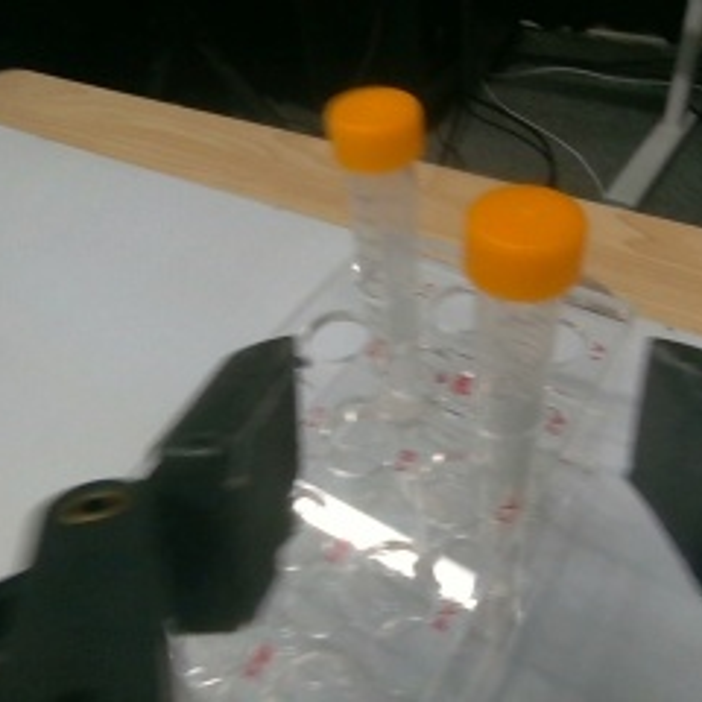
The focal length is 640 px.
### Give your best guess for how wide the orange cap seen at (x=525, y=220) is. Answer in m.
About 0.019 metres.

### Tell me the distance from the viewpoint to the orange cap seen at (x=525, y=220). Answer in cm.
About 10.7 centimetres.

